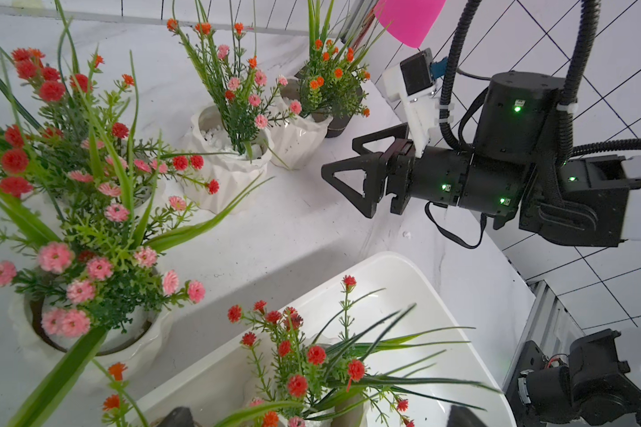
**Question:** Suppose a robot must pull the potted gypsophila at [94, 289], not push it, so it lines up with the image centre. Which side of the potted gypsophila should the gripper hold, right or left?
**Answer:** right

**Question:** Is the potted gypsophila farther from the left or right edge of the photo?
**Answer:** right

